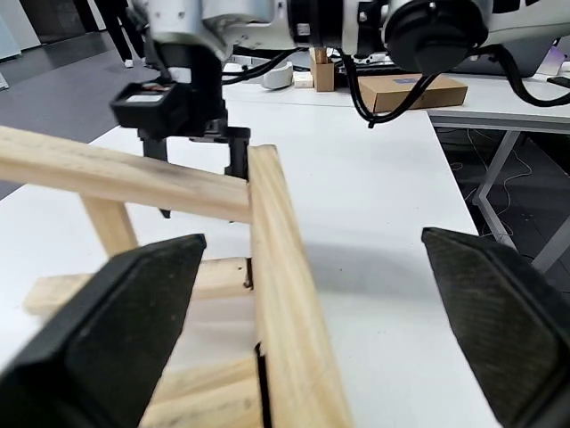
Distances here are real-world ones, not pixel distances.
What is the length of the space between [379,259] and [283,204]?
17.8 cm

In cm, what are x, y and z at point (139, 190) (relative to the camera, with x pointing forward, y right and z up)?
(17.5, -10.5, 2.5)

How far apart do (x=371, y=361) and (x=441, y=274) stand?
0.174 m

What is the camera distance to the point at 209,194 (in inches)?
7.33

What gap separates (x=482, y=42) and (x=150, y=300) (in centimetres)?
26.6

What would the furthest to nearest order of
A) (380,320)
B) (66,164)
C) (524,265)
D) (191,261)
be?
(380,320), (66,164), (191,261), (524,265)

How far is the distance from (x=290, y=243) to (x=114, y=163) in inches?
5.12

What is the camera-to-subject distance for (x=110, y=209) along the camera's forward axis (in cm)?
19.2

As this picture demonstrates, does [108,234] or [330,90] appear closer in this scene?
[108,234]

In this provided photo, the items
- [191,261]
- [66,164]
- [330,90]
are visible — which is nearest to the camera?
[191,261]

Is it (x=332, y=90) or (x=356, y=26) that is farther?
(x=332, y=90)

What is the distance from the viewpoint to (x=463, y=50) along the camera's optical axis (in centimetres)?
19.9

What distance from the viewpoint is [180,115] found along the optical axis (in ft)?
0.620

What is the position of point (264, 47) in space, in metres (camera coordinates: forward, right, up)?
(0.235, -0.033, 0.157)

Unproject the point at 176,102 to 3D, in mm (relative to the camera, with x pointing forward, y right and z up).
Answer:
(186, -86, 86)

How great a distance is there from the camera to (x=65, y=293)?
0.212 metres

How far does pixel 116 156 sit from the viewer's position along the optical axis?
181mm

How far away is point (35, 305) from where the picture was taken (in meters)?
0.210

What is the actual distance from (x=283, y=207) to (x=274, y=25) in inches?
5.99

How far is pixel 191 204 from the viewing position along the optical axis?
0.185 m

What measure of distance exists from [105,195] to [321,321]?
15.9 centimetres

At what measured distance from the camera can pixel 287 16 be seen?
0.689 feet

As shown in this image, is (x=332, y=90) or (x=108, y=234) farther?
(x=332, y=90)
